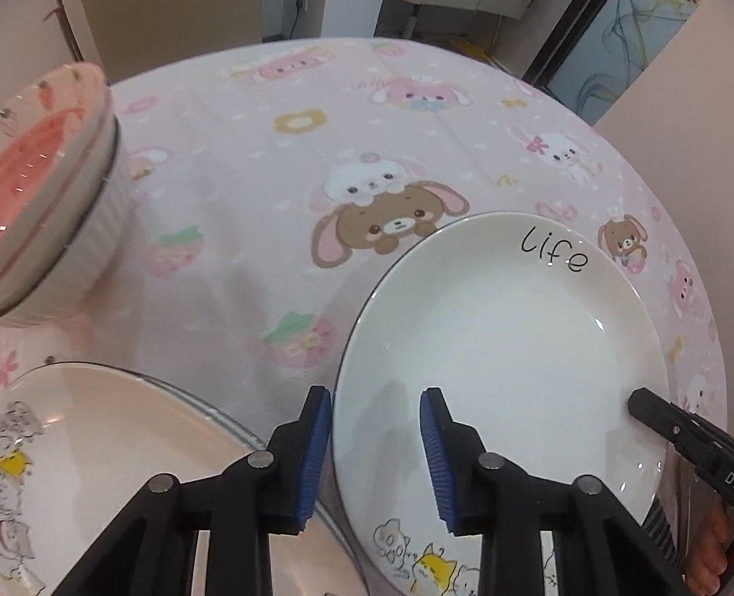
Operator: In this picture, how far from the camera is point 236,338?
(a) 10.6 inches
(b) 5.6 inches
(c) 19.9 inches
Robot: (b) 5.6 inches
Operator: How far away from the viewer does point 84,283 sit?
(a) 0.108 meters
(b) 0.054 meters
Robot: (a) 0.108 meters
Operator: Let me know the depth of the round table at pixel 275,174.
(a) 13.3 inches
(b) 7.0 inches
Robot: (b) 7.0 inches
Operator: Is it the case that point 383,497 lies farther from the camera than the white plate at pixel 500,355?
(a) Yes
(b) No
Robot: (b) No
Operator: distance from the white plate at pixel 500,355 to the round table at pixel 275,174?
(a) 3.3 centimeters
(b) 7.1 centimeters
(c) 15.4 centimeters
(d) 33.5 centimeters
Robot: (c) 15.4 centimeters
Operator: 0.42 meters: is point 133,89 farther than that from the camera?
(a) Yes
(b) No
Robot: (b) No
